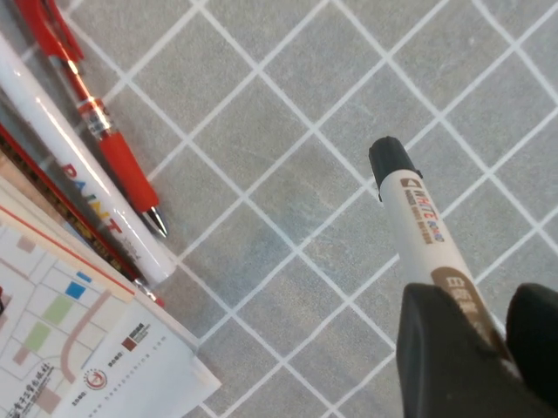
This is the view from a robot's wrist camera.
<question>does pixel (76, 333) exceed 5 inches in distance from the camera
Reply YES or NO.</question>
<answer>YES</answer>
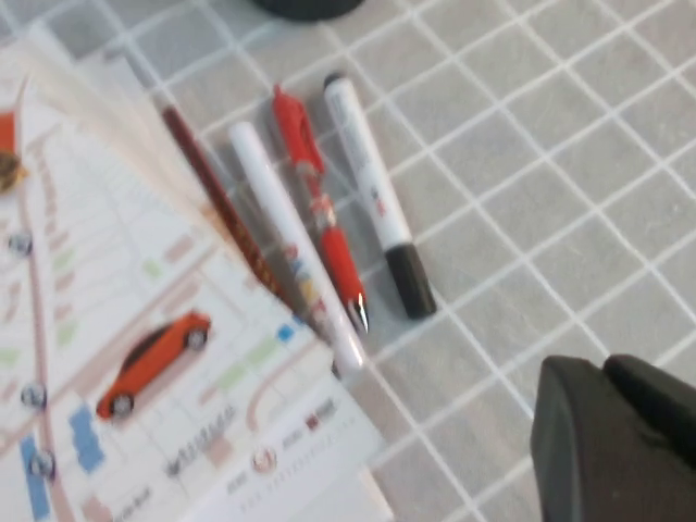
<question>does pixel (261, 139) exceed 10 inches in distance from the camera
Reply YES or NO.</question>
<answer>YES</answer>
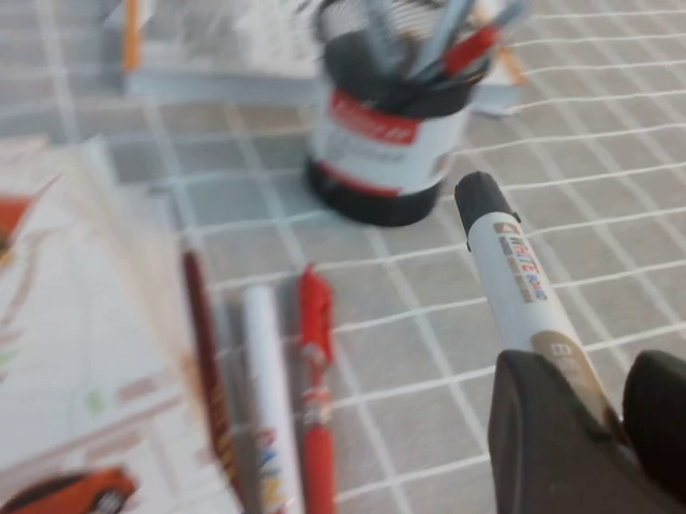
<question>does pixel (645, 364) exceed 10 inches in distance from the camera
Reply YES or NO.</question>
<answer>NO</answer>
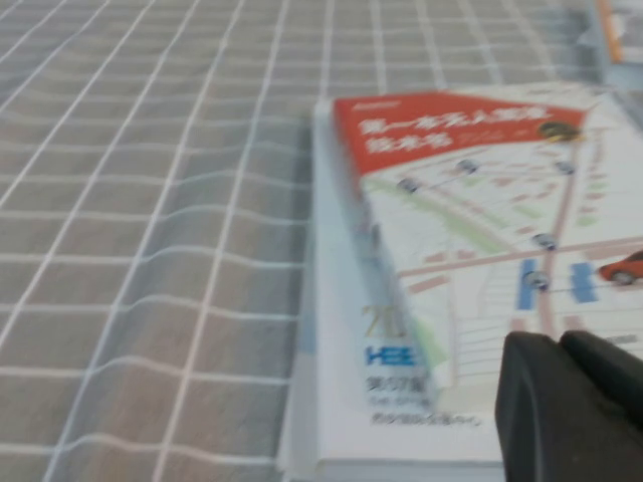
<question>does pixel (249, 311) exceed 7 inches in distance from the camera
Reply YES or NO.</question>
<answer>YES</answer>
